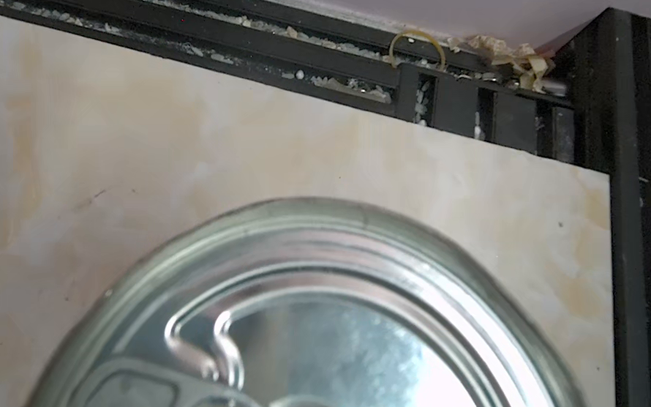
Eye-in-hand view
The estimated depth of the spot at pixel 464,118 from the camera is 240 millimetres.
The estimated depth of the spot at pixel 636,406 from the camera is 201 millimetres.
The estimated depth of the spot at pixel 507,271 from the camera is 205 millimetres.
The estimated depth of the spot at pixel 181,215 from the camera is 187 millimetres.
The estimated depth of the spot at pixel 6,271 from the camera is 172 millimetres.
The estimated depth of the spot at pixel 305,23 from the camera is 259 millimetres.
